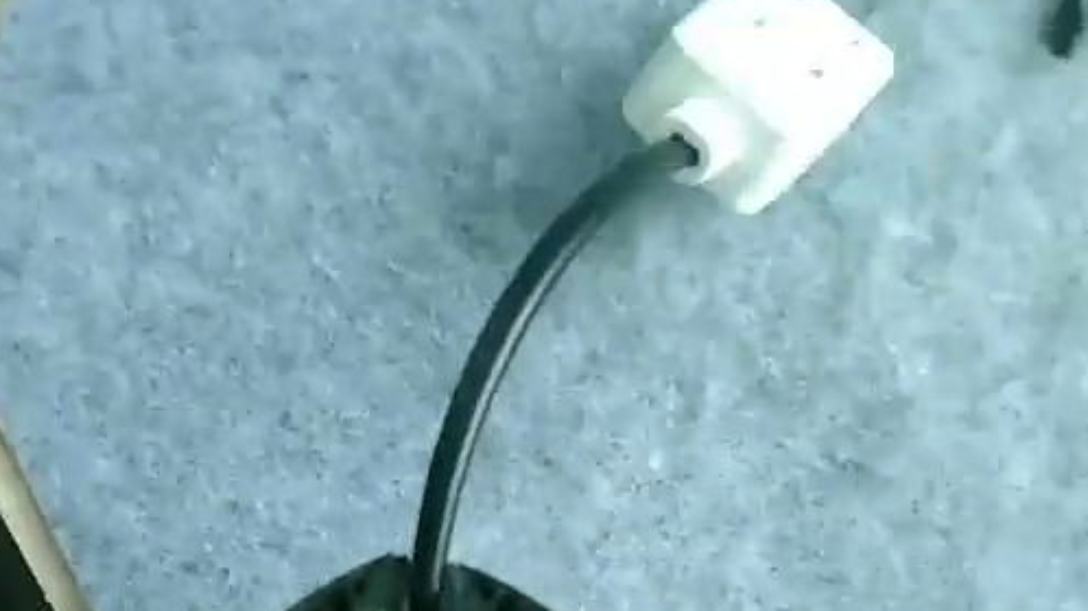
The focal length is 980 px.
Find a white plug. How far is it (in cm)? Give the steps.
Position in the image: (763, 77)
Edges: (694, 145), (835, 5)
Size in pixels = sqrt((835 - 694)^2 + (145 - 5)^2) = 199 px
True size ≈ 3.1 cm
Distance = focal length * true size / size in pixels = 980 * 3.1 / 199 = 15.3 cm
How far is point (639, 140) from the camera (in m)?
0.187
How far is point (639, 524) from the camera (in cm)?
20.7
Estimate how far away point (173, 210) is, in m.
0.183
